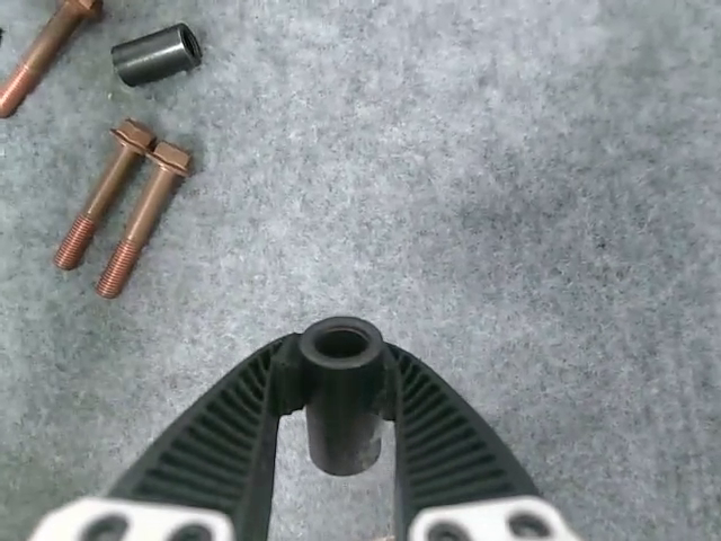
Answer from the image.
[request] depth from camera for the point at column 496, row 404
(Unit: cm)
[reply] 20.5 cm
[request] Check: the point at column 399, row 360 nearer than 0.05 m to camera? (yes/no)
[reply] no
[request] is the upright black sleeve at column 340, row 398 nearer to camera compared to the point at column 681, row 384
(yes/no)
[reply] yes
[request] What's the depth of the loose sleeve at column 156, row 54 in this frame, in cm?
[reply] 21.8 cm
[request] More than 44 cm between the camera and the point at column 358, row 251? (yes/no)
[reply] no
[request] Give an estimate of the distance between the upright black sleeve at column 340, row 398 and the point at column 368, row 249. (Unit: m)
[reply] 0.107 m
